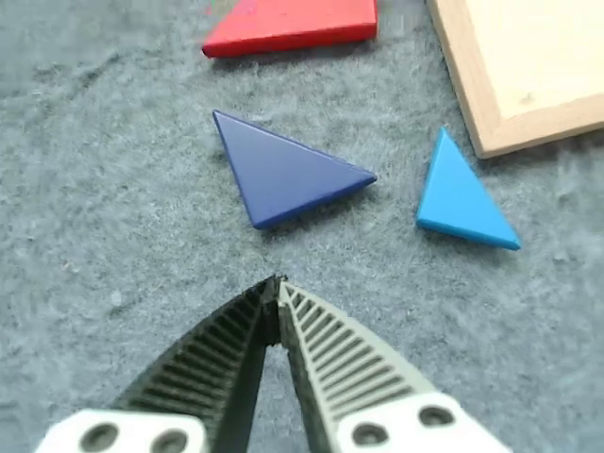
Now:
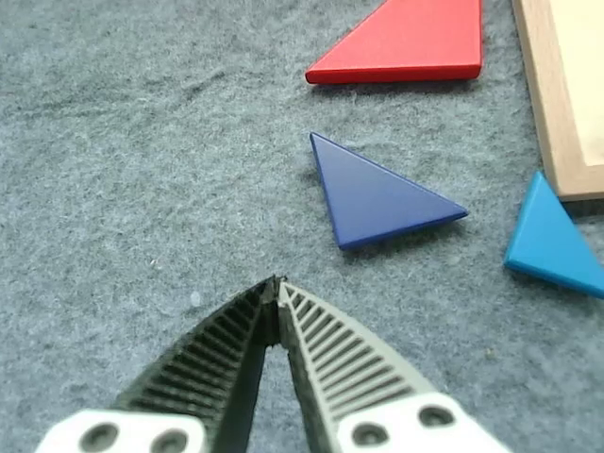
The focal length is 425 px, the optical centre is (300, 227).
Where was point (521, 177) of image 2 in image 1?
[426, 135]
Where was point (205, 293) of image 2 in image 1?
[127, 291]
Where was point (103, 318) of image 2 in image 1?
[24, 330]
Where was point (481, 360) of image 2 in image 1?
[402, 321]
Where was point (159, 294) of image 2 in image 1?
[80, 298]
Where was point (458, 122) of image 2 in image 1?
[361, 85]
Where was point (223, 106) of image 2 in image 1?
[122, 91]
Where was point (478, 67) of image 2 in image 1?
[375, 25]
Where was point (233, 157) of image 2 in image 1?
[139, 145]
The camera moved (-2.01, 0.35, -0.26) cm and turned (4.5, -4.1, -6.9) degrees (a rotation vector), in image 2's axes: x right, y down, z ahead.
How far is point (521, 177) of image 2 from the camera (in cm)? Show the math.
Match in image 1: (426, 135)
Lens distortion: small
With the camera's turn undone = (426, 135) rotated by (-4.5, 4.1, 6.9) degrees = (466, 185)
Disparity in x = 466 - 521 = -55 px
Pixels from centre = 466 - 300 = 166 px
Depth = (focal length * move right - pixels from centre * move ahead) / disparity = (425 * (-2.01) - 166 * (-0.26)) / (-55) = (-854.25 - (-43.16)) / (-55) = -811.09 / (-55) = 14.7 cm
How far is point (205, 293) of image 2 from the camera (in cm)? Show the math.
Match in image 1: (127, 291)
Lens distortion: small
With the camera's turn undone = (127, 291) rotated by (-4.5, 4.1, 6.9) degrees = (151, 304)
Disparity in x = 151 - 205 = -54 px
Pixels from centre = 151 - 300 = -149 px
Depth = (focal length * move right - pixels from centre * move ahead) / disparity = (425 * (-2.01) - (-149) * (-0.26)) / (-54) = (-854.25 - 38.74) / (-54) = -892.99 / (-54) = 16.5 cm
